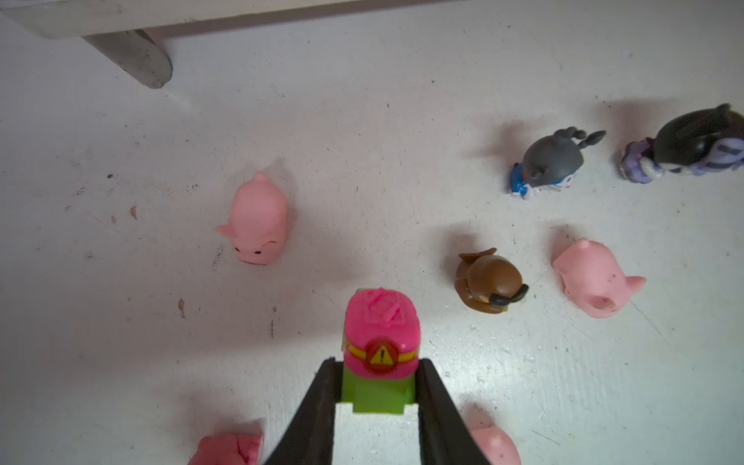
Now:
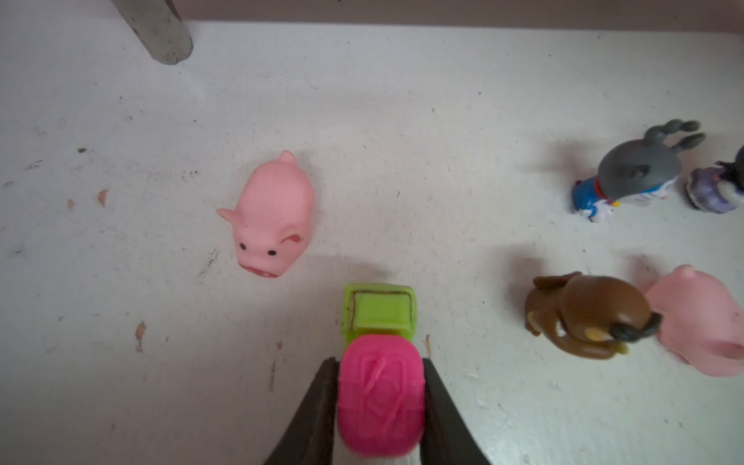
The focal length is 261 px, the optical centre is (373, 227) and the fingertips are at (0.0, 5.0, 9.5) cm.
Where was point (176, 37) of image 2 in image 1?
[157, 65]
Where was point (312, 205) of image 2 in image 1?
[287, 209]
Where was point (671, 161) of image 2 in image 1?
[575, 157]
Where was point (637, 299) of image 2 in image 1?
[514, 276]
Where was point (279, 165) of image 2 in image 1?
[255, 185]
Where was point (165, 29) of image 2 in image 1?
[146, 64]
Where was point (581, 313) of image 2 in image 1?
[476, 285]
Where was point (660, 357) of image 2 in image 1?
[561, 304]
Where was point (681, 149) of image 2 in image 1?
[586, 144]
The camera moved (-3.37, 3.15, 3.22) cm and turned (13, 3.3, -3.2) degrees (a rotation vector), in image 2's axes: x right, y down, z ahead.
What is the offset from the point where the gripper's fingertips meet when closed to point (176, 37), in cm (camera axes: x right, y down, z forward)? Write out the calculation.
In image 1: (157, 65)
Lens distortion: small
Without the rotation = (157, 65) rotated by (-13, -3.3, 3.2) degrees = (164, 122)
Disparity in y = 122 - 37 = 85 px
Pixels from centre = 122 - 227 = -105 px
Depth = (focal length * move down - pixels from centre * move ahead) / disparity = (261 * 3.15 - (-105) * 3.22) / 85 = (822.15 - (-338.1)) / 85 = 1160.25 / 85 = 13.7 cm
Right of the camera ≈ -10.4 cm
Down from the camera ≈ -9.4 cm
From the fingertips = (right, down, depth) - fingertips = (-10.4, -9.4, 13.7) - (0.0, 5.0, 9.5) = (-10.4, -14.4, 4.2) cm
Would closing now pinch that exact spot? no
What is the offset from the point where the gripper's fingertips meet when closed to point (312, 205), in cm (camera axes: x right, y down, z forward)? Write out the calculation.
In image 1: (287, 209)
Lens distortion: small
Without the rotation = (287, 209) rotated by (-13, -3.3, 3.2) degrees = (269, 263)
Disparity in y = 263 - 205 = 58 px
Pixels from centre = 263 - 227 = 36 px
Depth = (focal length * move down - pixels from centre * move ahead) / disparity = (261 * 3.15 - 36 * 3.22) / 58 = (822.15 - 115.92) / 58 = 706.23 / 58 = 12.2 cm
Right of the camera = (x - centre x) * depth / focal length = (312 - 373) * 12.2 / 261 = -2.9 cm
Down from the camera = (y - centre y) * depth / focal length = (205 - 227) * 12.2 / 261 = -1.0 cm
From the fingertips = (right, down, depth) - fingertips = (-2.9, -1.0, 12.2) - (0.0, 5.0, 9.5) = (-2.9, -6.0, 2.7) cm
Would closing now pinch that exact spot? no
